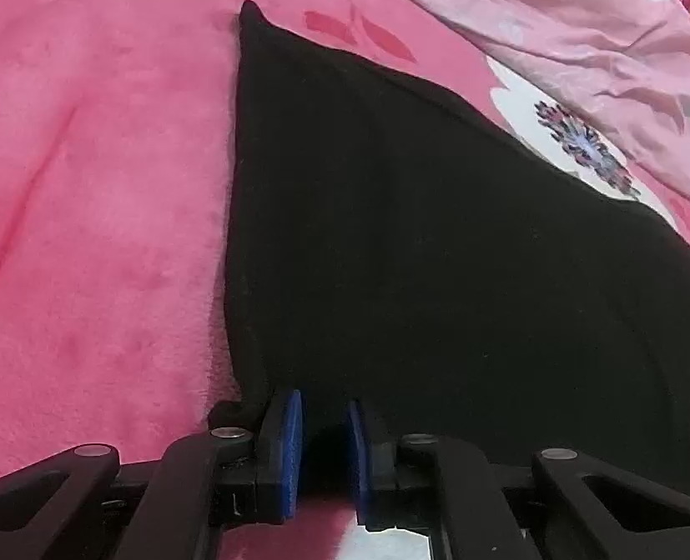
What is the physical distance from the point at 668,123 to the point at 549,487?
72.3 centimetres

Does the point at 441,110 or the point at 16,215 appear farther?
the point at 441,110

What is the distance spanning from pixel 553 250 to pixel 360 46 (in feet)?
0.685

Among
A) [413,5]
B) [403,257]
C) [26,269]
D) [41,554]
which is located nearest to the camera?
[41,554]

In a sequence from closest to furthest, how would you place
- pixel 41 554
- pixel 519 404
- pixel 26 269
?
pixel 41 554 → pixel 26 269 → pixel 519 404

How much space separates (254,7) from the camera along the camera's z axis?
1.093ft

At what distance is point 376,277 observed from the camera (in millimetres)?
205

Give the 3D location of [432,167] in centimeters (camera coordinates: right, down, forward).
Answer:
(4.1, -5.3, 29.0)

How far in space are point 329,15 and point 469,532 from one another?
415mm

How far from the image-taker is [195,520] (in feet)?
0.255

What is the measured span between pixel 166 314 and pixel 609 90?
62.8 centimetres

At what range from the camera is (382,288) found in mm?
202

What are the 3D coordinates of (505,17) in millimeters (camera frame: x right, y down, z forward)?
(167, -270, 595)

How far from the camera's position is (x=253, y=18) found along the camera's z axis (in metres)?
0.325

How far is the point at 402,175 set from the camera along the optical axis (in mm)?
269

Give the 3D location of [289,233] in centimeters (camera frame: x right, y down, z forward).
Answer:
(-1.8, -1.5, 20.7)

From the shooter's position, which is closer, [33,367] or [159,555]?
[159,555]

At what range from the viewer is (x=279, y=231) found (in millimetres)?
206

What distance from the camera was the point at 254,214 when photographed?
207mm

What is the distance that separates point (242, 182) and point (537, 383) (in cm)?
12.4

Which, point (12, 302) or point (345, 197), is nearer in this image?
point (12, 302)

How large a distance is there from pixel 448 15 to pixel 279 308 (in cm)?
48.0

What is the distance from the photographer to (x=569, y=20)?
0.653m
